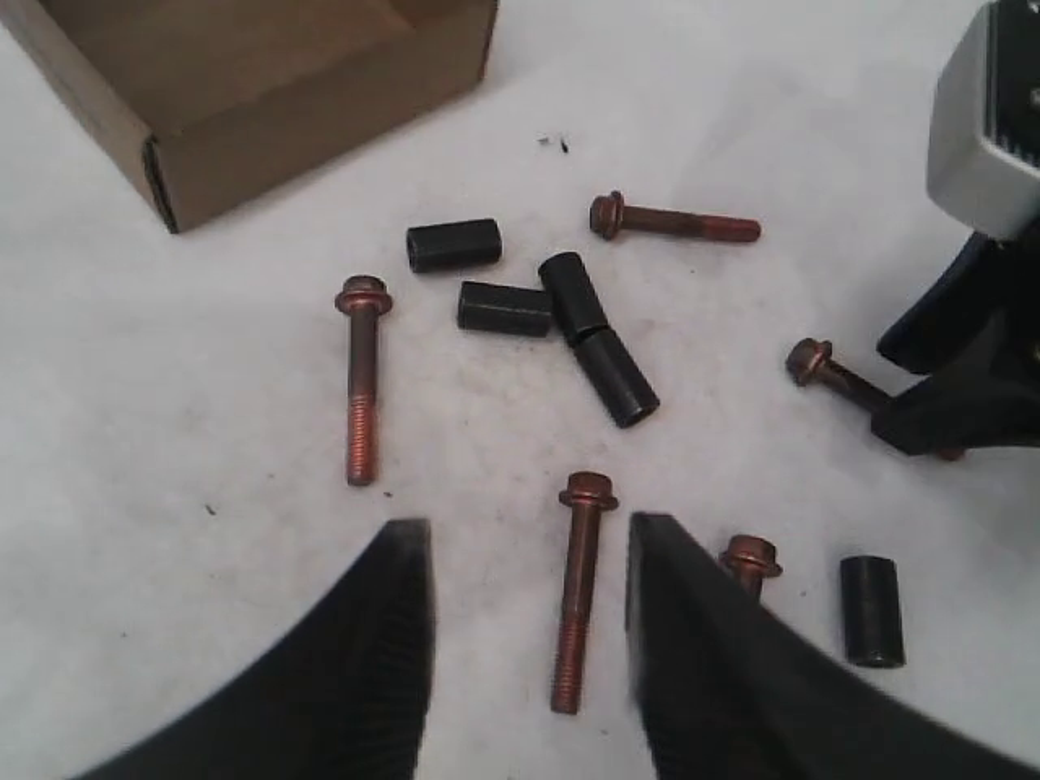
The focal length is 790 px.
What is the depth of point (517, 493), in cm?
26.6
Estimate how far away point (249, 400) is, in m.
0.260
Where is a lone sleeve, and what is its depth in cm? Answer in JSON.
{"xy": [870, 610], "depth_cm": 25.8}
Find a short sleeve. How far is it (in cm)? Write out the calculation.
Location: (454, 246)
Edges: (406, 252), (501, 240)
Span in pixels = sqrt((501 - 406)^2 + (252 - 240)^2) = 96 px
Real span: about 3.5 cm
Depth = focal length * real span / span in pixels = 790 * 3.5 / 96 = 28.8 cm
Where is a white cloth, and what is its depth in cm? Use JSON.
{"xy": [213, 424], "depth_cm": 25.5}
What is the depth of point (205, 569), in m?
0.238
